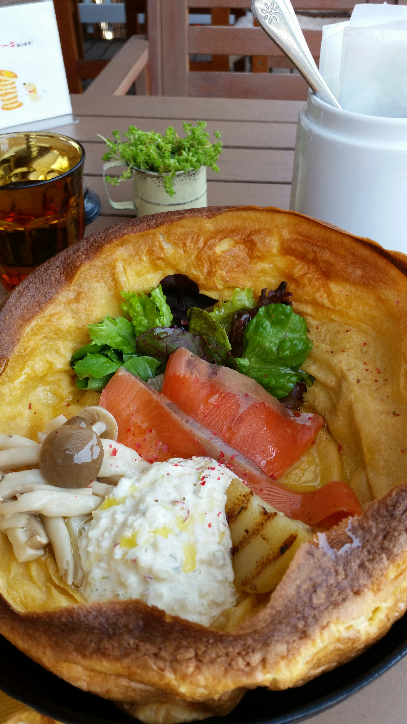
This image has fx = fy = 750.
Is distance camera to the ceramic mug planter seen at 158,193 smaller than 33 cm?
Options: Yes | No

No

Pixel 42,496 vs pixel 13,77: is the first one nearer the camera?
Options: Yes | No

Yes

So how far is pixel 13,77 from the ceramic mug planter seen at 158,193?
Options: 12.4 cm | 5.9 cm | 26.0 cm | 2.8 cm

26.0 cm

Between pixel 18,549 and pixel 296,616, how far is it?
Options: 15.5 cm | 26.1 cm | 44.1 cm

15.5 cm

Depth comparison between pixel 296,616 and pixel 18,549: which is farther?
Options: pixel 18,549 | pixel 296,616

pixel 18,549

